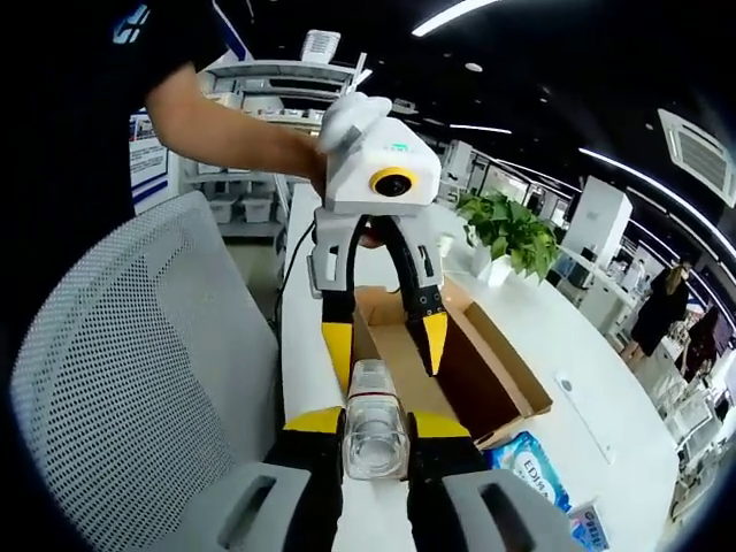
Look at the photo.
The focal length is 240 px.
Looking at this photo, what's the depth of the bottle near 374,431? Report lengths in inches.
3.3
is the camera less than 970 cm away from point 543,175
Yes.
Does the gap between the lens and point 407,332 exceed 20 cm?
Yes.
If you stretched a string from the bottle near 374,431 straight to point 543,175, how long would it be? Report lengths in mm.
6593
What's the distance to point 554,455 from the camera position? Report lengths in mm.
276
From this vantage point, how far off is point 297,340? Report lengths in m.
0.393
